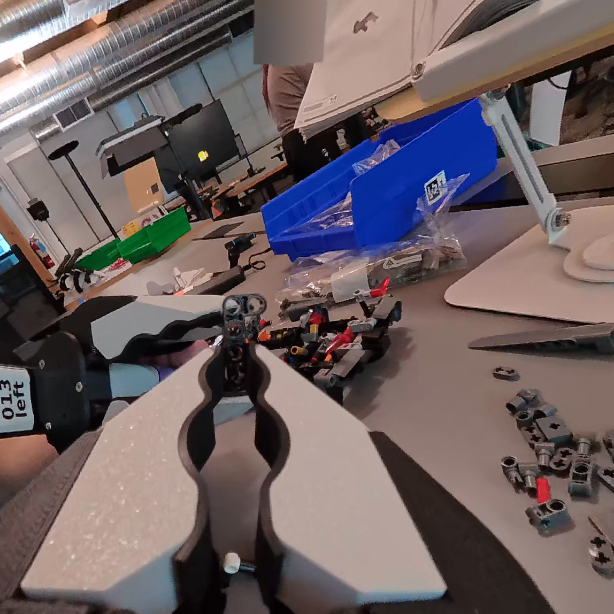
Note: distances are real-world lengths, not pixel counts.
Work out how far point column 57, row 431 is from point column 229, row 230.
Approximately 1.329m.

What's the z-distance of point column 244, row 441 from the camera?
Approximately 0.343m.

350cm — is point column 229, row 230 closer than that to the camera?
Yep.

